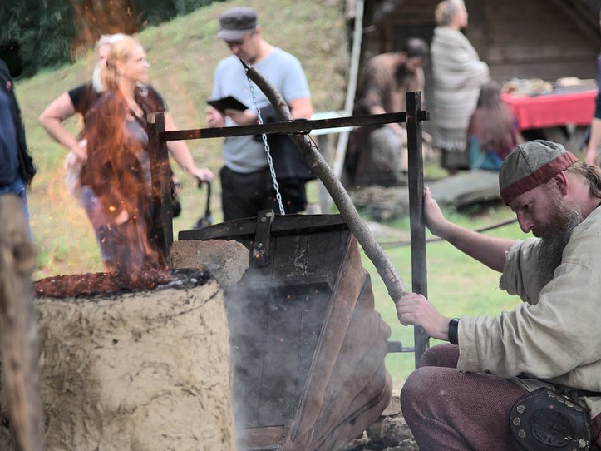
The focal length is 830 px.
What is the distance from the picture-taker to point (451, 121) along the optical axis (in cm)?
1039

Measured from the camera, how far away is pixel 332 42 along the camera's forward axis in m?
11.7

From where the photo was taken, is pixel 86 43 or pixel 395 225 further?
pixel 395 225

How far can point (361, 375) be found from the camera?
3.38m

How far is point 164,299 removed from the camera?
241cm

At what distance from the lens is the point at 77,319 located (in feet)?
7.68

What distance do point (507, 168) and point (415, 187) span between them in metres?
0.65

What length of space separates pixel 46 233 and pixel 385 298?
3.42 m

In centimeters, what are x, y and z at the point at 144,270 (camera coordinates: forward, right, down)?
(288, -54, 15)

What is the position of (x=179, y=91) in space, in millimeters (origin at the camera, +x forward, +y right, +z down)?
(11498, -1678, -1859)

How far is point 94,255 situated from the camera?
20.3 feet

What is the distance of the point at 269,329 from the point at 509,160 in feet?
3.74

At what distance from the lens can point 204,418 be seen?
97.8 inches

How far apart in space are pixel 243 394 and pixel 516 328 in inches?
42.0

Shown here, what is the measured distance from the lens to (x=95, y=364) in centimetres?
232

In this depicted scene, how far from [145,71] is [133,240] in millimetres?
1070

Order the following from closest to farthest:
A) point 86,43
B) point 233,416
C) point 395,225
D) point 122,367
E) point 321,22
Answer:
point 122,367 → point 233,416 → point 86,43 → point 395,225 → point 321,22

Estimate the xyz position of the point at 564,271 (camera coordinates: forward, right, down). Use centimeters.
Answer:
(273, 88, 15)

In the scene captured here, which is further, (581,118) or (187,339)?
(581,118)

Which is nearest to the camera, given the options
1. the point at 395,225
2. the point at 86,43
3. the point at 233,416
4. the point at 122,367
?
the point at 122,367

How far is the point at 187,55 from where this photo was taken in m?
10.6

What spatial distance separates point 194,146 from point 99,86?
590 centimetres
